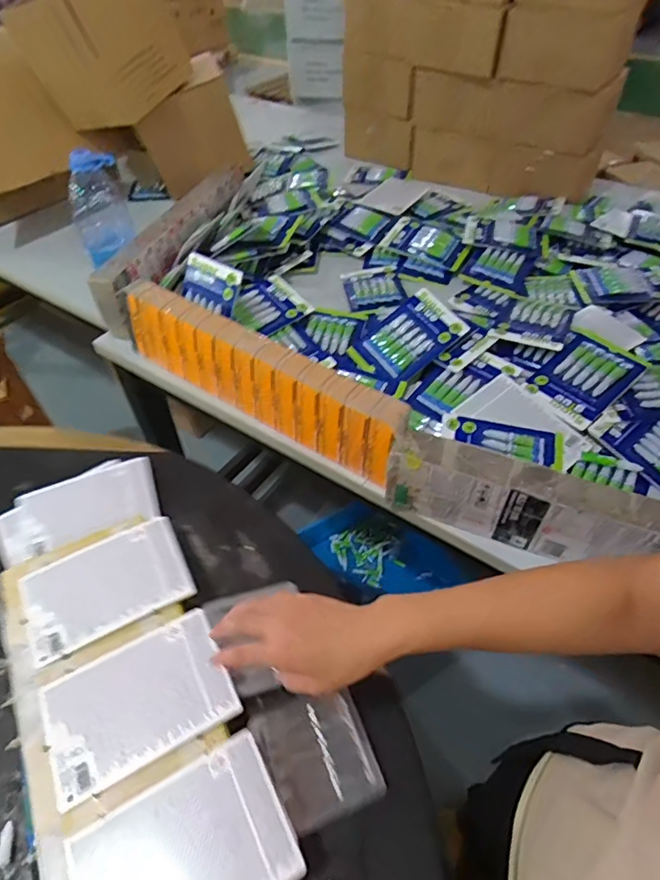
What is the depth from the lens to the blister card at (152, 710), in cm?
50.0
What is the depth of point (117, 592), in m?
0.580
